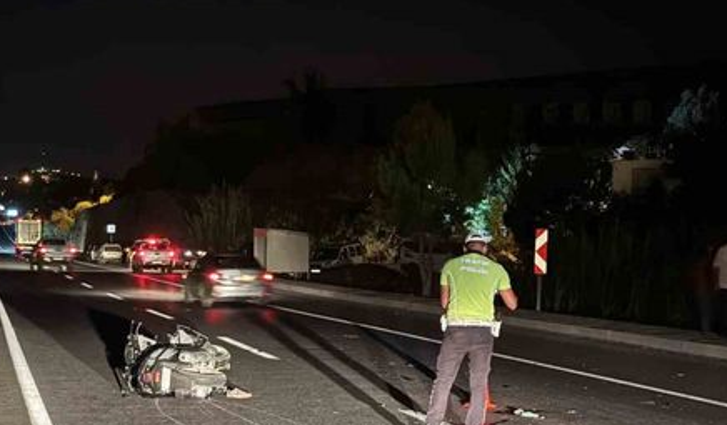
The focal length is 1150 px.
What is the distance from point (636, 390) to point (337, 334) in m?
7.65

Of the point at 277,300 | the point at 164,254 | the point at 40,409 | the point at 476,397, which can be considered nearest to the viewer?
the point at 476,397

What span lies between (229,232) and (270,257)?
1518cm

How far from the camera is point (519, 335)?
21.0m

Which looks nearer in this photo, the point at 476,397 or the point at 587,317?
the point at 476,397

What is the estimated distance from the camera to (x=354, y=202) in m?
66.8

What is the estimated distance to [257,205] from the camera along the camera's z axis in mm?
73801

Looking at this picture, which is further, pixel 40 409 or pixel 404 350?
pixel 404 350

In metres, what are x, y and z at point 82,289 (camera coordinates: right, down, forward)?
(-8.77, 2.40, 35.56)

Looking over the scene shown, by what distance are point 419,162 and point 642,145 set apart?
8.57 metres

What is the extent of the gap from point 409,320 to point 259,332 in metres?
4.27

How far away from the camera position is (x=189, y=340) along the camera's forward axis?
491 inches

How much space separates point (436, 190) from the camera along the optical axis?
41.3 metres

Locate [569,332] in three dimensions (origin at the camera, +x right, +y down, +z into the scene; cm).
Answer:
(382, 223, 2154)

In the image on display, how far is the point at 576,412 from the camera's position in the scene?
11.9m

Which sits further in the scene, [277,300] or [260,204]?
[260,204]

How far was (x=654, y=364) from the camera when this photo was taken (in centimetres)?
1672

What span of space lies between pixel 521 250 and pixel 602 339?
60.8ft

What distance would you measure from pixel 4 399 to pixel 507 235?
32176 millimetres

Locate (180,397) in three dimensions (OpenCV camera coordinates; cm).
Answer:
(-193, 196, 1212)

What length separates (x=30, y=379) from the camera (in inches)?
544

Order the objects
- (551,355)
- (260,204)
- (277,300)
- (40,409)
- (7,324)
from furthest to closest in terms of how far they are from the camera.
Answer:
(260,204)
(277,300)
(7,324)
(551,355)
(40,409)

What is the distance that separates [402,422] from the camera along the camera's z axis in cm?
1096
